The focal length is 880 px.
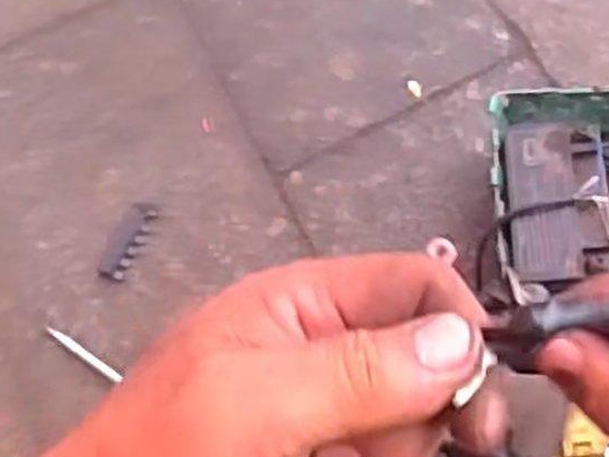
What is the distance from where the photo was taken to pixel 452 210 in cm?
86.9

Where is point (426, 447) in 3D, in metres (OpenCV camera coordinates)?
(0.034, 0.060, 0.251)

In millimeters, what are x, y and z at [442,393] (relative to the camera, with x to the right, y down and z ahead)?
(35, 41, 227)

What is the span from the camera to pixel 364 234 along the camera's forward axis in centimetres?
86.5

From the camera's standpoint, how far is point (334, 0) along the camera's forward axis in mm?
972

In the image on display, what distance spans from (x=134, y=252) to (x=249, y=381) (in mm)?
673

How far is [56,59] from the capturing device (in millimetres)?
981

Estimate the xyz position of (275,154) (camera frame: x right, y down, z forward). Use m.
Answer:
(-0.029, -0.078, 0.906)

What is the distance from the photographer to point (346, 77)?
3.044 feet

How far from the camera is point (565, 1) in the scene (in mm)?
929

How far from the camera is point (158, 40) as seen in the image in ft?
3.211

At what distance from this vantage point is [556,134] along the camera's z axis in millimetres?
753

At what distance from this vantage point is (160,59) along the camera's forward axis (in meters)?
0.967
